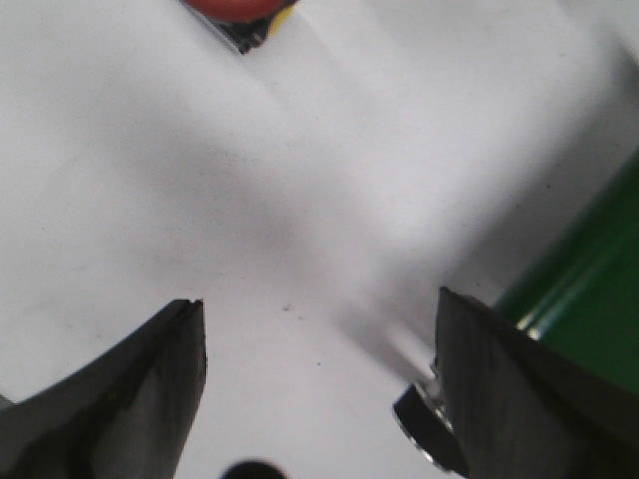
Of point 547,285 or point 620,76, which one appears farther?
point 620,76

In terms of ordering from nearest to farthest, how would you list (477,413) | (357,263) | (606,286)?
(477,413), (606,286), (357,263)

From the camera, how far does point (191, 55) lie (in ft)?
0.638

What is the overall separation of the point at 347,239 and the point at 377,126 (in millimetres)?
51

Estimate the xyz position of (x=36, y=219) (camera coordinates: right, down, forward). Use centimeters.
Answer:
(-11.2, 0.1, 19.6)

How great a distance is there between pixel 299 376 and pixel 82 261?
0.107 meters

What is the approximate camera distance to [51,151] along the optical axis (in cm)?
19.2

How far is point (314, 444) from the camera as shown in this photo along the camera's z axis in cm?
23.6

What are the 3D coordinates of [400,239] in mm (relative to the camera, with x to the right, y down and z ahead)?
(37, 10, 223)

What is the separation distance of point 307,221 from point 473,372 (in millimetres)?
122

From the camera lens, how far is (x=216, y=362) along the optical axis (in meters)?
0.219

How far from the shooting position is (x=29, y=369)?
206mm

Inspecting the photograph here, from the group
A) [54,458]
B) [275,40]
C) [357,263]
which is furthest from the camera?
[357,263]

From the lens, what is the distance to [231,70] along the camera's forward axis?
198mm

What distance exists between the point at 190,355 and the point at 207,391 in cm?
12.6

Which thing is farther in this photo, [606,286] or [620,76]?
[620,76]

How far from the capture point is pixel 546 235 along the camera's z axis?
23.3cm

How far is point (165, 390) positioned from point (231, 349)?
13.1cm

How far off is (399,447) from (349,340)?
0.212 feet

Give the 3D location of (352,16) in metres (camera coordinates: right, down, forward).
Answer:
(0.013, -0.082, 0.202)

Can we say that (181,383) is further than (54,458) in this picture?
Yes

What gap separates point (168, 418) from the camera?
9.3 centimetres

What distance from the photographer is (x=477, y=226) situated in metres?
0.227
